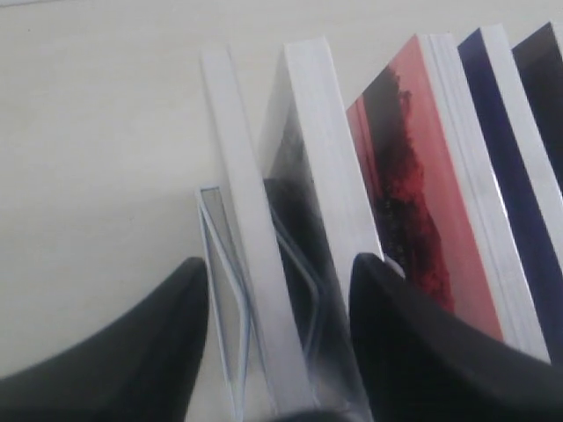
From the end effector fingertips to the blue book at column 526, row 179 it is 122 millimeters.
